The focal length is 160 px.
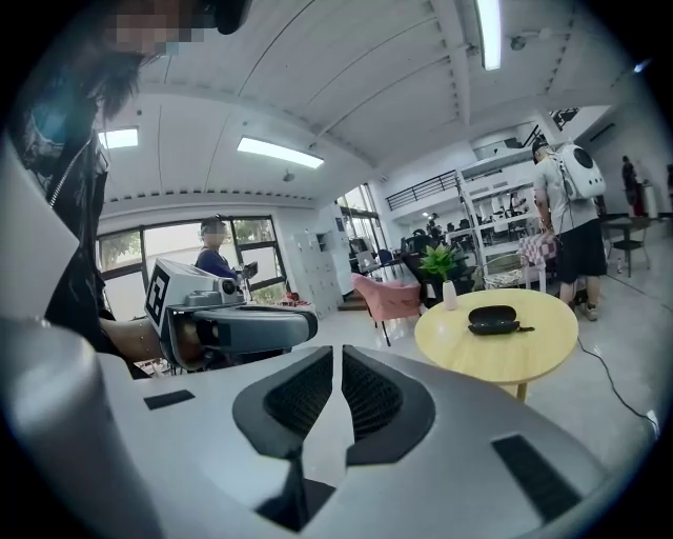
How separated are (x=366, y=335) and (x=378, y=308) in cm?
71.7

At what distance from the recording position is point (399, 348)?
1.66 meters

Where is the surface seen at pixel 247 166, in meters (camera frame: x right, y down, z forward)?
(-1.406, -1.591, 2.036)

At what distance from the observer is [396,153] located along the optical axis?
2716 mm

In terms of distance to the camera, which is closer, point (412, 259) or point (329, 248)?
point (412, 259)

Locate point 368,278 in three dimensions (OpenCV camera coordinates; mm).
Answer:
(341, 105, 1752)

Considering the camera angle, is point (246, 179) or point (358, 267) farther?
point (358, 267)

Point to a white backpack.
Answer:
(577, 172)

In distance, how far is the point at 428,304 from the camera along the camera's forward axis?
5.100 feet

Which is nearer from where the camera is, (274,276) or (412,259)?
(412,259)

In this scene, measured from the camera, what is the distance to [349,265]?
432.1 centimetres

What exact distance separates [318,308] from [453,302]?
2775mm

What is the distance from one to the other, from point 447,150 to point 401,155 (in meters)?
4.96

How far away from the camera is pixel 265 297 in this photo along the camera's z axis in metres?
3.11

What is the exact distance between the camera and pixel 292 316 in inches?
4.68

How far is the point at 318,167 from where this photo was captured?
2.70m

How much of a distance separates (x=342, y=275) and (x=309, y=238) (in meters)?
1.26

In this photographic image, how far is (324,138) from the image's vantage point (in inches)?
72.28
